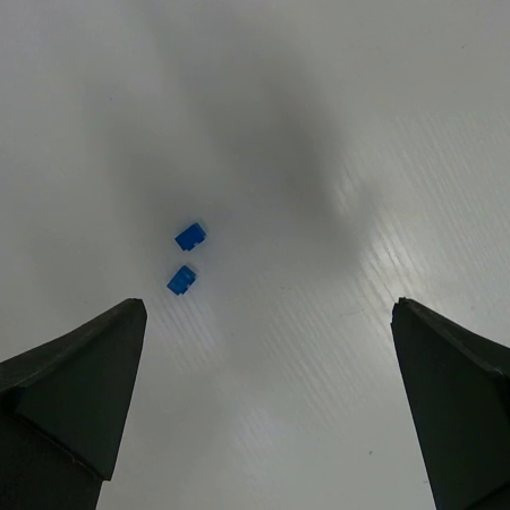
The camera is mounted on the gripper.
- The small blue brick at 195,235 closer than 60 mm to the fingertips? Reply YES or NO.
- NO
